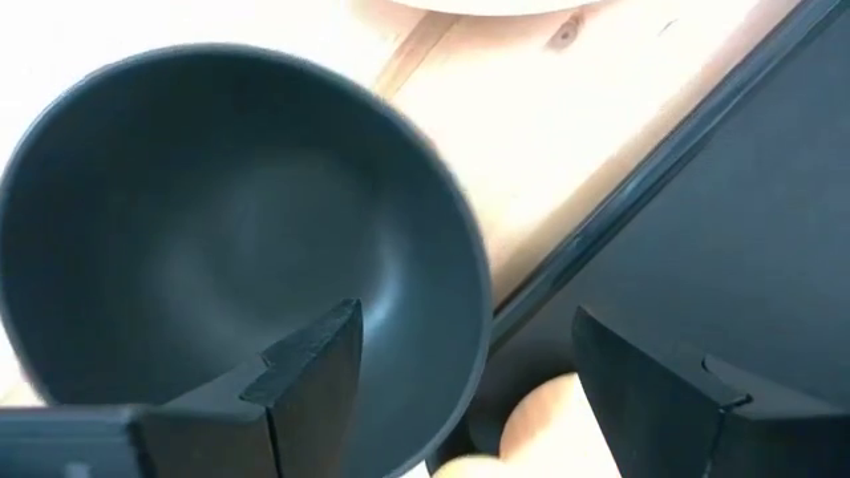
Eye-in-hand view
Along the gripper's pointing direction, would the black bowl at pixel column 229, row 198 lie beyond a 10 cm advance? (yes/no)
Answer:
no
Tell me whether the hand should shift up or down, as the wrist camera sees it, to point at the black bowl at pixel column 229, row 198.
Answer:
up
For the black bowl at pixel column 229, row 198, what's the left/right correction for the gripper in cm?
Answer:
left: 9.4 cm
